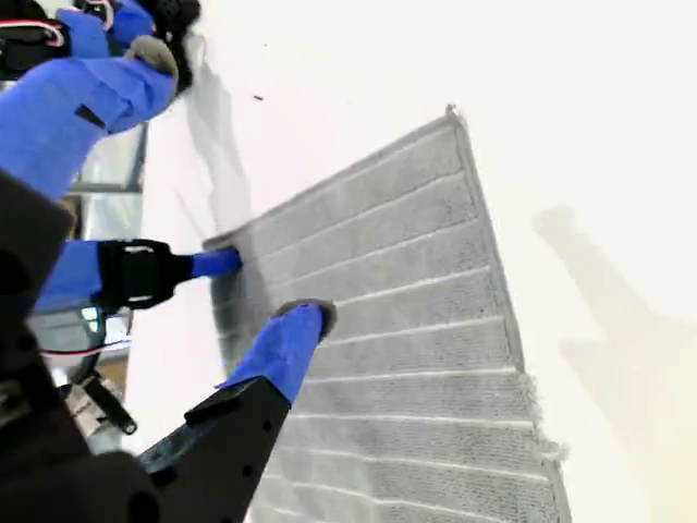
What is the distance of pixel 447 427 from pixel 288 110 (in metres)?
0.25

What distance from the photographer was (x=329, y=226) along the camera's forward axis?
0.34 metres

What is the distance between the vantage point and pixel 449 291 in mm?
262

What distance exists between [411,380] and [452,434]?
3.6 centimetres

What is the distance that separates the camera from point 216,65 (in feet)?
1.49

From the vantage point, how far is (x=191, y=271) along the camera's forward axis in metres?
0.40

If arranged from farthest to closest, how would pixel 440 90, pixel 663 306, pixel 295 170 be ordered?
pixel 295 170, pixel 440 90, pixel 663 306

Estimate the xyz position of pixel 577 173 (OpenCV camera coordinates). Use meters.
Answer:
(0.097, -0.038, 0.213)

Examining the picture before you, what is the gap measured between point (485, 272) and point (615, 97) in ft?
0.31

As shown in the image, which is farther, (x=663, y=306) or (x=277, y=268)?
(x=277, y=268)

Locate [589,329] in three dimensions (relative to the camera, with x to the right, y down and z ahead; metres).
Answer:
(0.101, 0.029, 0.210)

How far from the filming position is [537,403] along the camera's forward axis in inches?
8.96

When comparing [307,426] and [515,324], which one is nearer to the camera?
[515,324]

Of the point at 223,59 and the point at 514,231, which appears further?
the point at 223,59

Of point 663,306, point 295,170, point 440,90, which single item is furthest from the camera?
point 295,170

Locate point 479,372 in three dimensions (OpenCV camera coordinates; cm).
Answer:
(6.4, 5.6, 24.9)

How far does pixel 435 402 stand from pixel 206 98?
0.36m

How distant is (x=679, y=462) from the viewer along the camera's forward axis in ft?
0.61

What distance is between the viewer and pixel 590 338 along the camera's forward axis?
0.21 m

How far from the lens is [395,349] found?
291mm

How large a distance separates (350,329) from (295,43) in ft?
0.69

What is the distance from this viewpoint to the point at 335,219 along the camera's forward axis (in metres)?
0.33

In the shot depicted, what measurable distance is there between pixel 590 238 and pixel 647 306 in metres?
0.04
